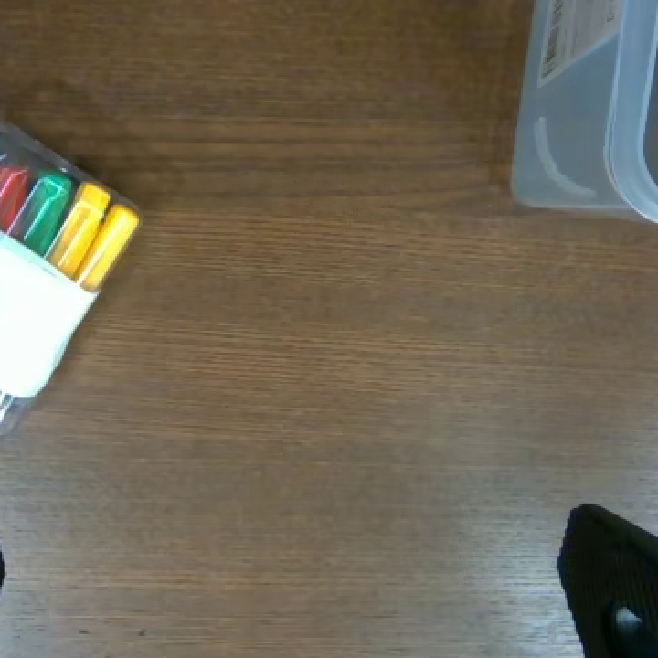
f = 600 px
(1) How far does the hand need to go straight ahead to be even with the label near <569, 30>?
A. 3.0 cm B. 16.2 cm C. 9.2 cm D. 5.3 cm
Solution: B
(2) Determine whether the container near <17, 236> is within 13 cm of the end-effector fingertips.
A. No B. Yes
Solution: A
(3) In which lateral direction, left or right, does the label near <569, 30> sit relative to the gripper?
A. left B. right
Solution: B
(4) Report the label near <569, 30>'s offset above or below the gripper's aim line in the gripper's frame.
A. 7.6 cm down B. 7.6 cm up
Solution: B
